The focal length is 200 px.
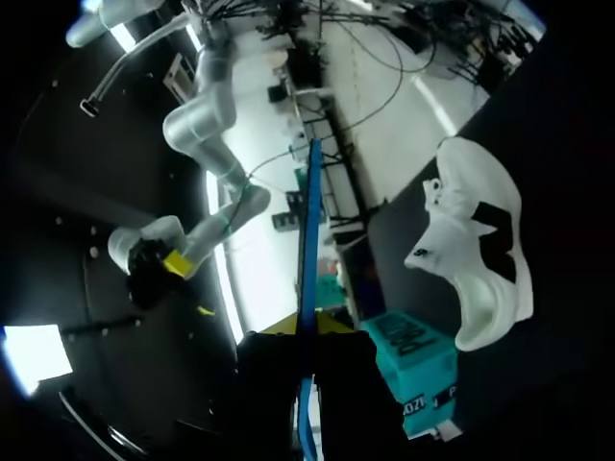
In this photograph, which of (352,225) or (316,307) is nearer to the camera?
(316,307)

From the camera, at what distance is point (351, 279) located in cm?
277.5

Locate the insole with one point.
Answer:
(307, 231)

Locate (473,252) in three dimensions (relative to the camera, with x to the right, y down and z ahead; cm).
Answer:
(18.3, 1.8, 17.0)

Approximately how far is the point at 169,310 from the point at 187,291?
9.303ft

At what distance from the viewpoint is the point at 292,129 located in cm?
310.9

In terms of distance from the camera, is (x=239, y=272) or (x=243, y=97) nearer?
(x=239, y=272)

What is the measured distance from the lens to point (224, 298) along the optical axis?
2.766m

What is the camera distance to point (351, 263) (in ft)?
9.256

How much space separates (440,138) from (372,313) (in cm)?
231.4

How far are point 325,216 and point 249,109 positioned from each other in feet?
9.491

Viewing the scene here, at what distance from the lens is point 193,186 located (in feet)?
10.687

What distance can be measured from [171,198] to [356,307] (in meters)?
3.584

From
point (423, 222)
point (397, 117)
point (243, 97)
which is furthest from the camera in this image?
point (243, 97)

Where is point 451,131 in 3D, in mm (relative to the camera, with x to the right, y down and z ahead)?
(938, -687, 956)

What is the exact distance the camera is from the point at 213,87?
13.38 inches

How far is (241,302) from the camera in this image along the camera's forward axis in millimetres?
3171

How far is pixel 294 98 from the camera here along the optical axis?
3140 millimetres
